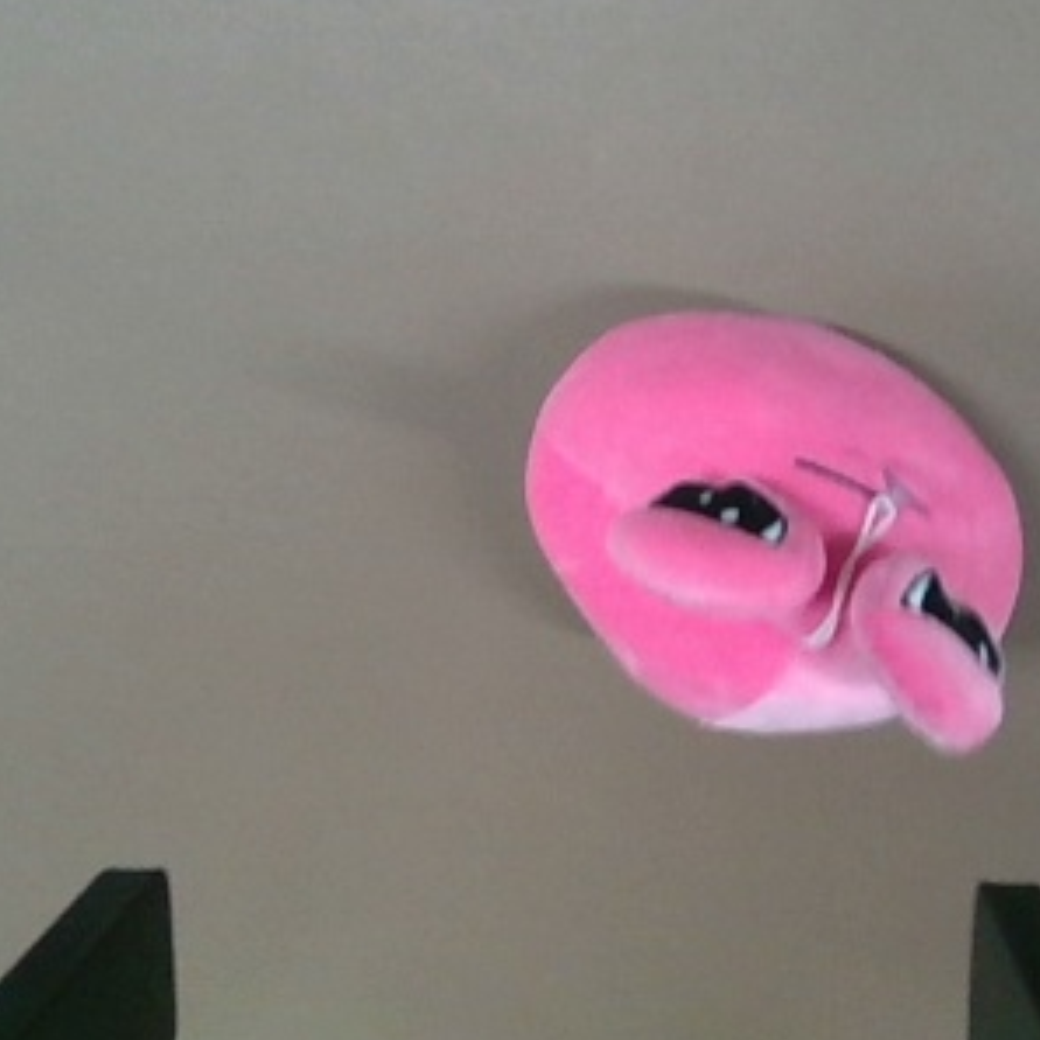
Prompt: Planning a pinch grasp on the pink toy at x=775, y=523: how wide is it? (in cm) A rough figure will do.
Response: About 18 cm.

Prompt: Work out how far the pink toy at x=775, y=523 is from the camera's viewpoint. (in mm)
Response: Its depth is about 390 mm.

